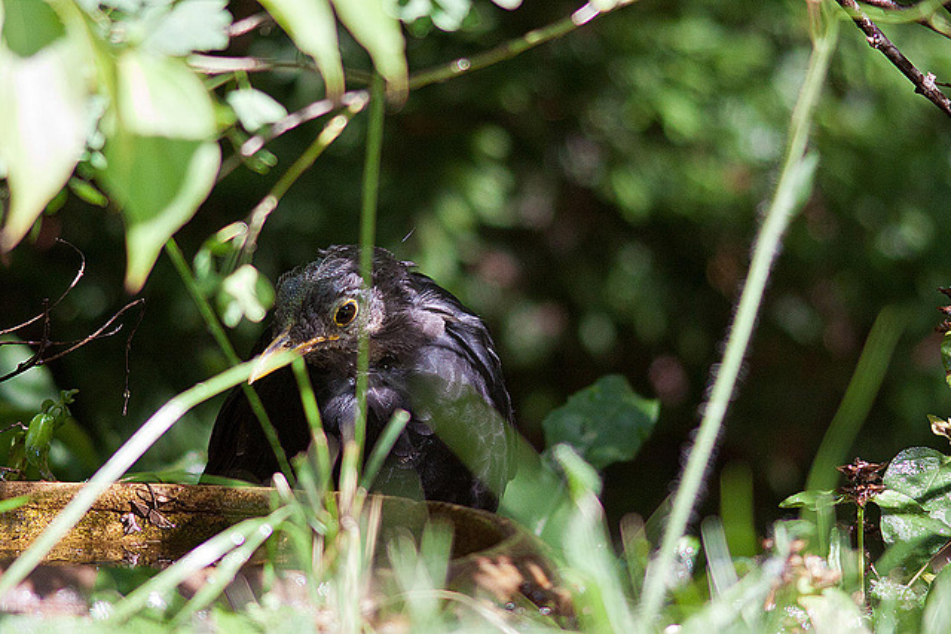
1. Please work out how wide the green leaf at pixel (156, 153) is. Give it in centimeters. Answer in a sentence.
The real width of the green leaf at pixel (156, 153) is roughly 2.6 centimeters.
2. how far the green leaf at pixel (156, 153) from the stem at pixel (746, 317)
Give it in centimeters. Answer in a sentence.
A straight line from the green leaf at pixel (156, 153) to the stem at pixel (746, 317) would be 15.6 centimeters long.
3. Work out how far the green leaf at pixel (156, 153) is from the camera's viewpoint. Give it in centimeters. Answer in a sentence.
The distance from the camera to the green leaf at pixel (156, 153) comes out to 33.6 centimeters.
